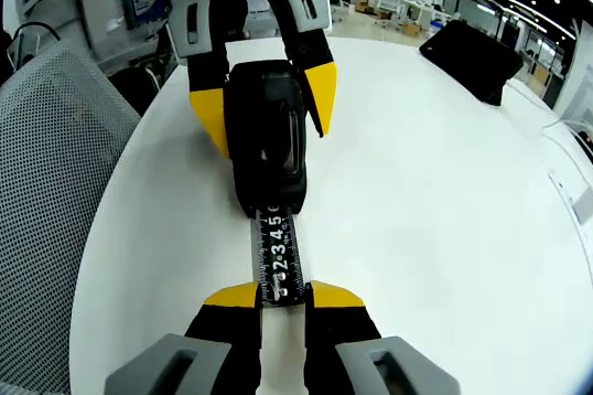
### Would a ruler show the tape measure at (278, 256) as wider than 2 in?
no

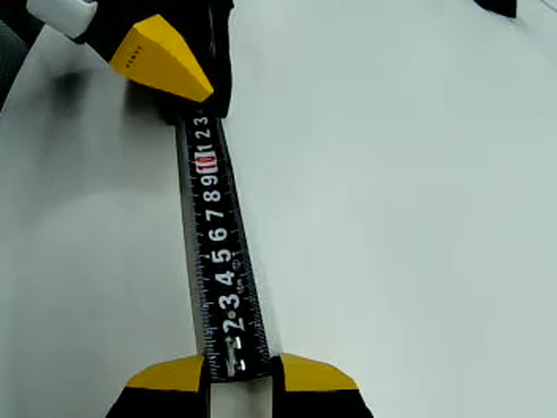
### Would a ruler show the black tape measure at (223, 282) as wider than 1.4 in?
no

